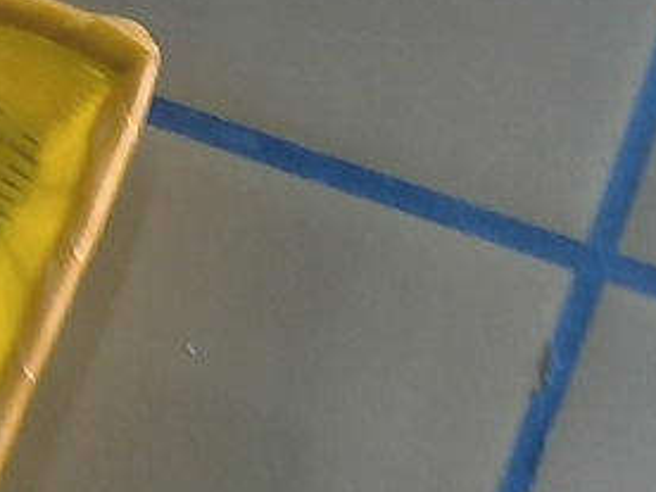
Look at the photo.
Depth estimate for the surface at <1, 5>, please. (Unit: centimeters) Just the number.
29.5

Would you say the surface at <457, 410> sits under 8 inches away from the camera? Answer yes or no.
No

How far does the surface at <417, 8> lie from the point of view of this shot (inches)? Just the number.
14.0

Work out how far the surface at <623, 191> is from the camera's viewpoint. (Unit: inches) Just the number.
14.0

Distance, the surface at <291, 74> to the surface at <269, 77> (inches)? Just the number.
0.3

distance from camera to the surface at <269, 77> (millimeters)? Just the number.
359

